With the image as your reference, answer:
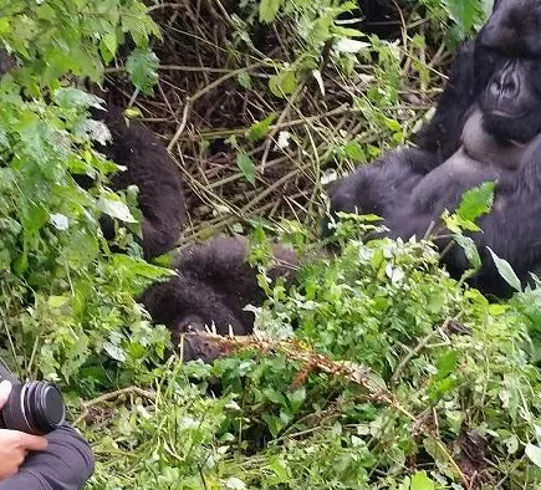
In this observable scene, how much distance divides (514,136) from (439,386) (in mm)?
1468

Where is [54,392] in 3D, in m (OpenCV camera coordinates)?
(-0.38, 0.26, 2.12)

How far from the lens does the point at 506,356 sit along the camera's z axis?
2897 mm

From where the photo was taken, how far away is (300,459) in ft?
8.93

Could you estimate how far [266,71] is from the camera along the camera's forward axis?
4894 millimetres

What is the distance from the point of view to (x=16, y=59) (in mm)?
3310

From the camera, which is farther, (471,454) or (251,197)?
(251,197)

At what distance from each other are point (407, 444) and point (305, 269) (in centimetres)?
87

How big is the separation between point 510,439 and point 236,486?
63 cm

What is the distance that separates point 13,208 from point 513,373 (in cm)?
128

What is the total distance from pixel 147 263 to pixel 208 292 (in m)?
0.26

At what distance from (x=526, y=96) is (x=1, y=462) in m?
2.52

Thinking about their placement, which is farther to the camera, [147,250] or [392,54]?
[392,54]

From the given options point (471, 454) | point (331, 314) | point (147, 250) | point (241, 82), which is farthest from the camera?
point (241, 82)

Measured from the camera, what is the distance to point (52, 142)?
300 cm

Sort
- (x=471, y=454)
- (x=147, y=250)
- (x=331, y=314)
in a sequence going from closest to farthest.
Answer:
(x=471, y=454), (x=331, y=314), (x=147, y=250)

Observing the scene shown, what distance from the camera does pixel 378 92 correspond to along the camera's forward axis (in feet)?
16.1

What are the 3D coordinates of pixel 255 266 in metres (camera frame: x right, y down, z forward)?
(-0.05, 0.07, 3.71)

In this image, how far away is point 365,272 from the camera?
3250 millimetres

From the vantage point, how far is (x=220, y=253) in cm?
378

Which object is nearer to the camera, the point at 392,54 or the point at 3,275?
the point at 3,275

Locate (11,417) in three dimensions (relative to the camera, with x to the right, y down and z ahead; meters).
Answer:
(-0.45, 0.30, 2.10)

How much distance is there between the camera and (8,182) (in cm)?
295
